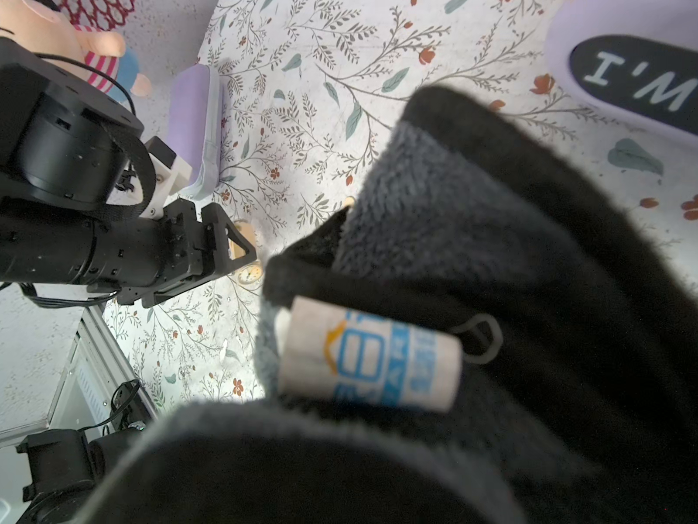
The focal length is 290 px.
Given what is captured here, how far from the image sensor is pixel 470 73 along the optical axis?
26.8 cm

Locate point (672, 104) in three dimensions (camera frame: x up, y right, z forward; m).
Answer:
(0.083, 0.181, 0.176)

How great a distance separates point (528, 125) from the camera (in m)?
0.244

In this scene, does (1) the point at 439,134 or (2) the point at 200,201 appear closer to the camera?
(1) the point at 439,134

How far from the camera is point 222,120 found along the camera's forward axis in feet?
1.377

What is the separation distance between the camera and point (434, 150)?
0.063 m

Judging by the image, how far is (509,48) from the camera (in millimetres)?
256

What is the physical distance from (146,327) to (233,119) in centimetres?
33.7

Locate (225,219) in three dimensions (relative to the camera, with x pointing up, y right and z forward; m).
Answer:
(0.035, -0.109, 0.249)

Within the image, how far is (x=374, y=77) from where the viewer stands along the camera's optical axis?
311mm

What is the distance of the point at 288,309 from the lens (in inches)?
2.39

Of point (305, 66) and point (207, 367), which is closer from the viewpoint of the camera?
point (305, 66)

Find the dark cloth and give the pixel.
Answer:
(504, 254)

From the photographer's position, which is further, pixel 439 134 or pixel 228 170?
pixel 228 170

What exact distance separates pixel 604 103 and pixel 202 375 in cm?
47.8

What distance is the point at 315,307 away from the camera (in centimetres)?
6.0

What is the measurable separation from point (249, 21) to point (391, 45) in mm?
247

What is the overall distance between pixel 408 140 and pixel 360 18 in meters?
0.350
